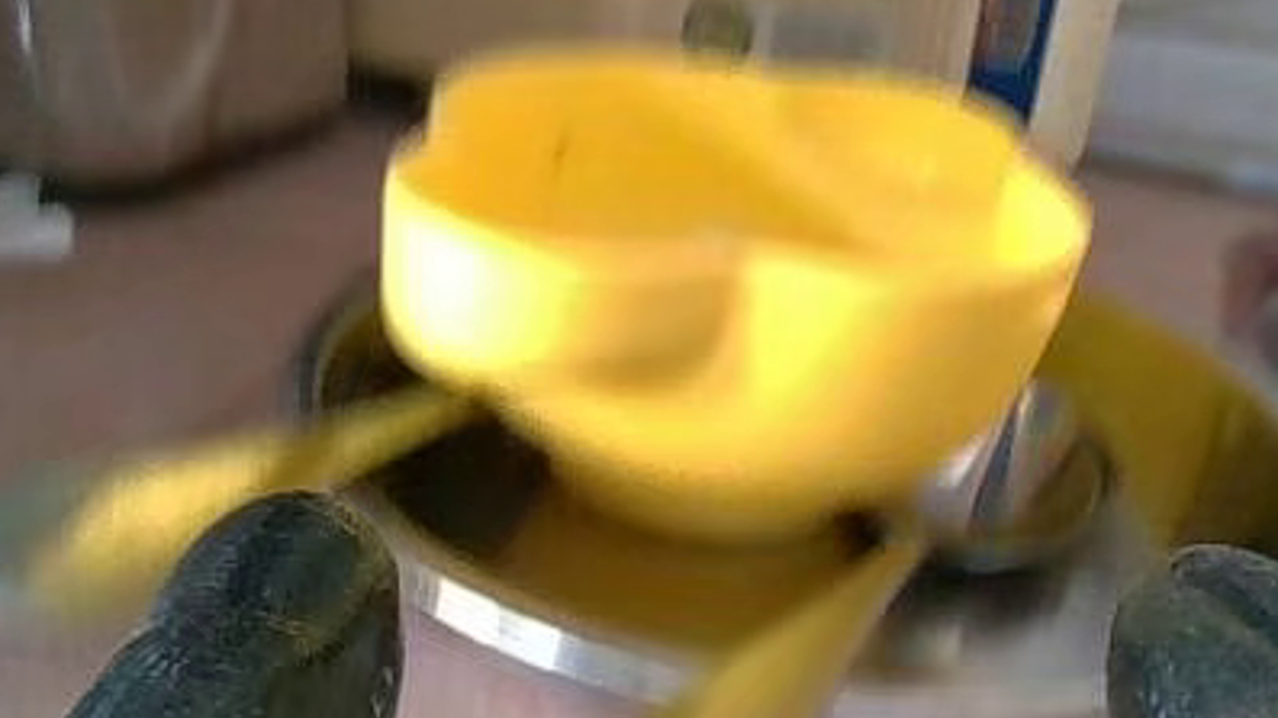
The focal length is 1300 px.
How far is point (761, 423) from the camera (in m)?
0.174
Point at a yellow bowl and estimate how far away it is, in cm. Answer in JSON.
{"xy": [748, 288], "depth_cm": 16.5}
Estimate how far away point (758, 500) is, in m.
0.188
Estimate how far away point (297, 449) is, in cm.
16.0
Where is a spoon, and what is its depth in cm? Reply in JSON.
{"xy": [69, 545], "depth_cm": 12.3}
